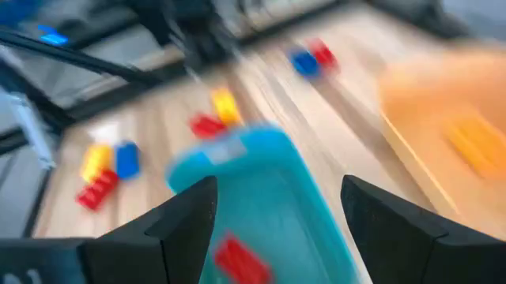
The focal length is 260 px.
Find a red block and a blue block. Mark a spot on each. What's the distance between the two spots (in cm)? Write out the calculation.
Red block: at (206, 125), depth ≈ 41.4 cm
Blue block: at (127, 150), depth ≈ 42.3 cm
Gap across the image ≈ 14.0 cm
Depth gap = 42.3 - 41.4 = 0.9 cm
Distance = √(gap across the image² + depth gap²) = √(14.0² + 0.9²) = 14.0 cm
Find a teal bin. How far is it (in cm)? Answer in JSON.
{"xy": [273, 211], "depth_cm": 30.6}
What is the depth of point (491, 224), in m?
0.241
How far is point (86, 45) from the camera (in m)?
0.792
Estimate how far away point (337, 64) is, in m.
0.458
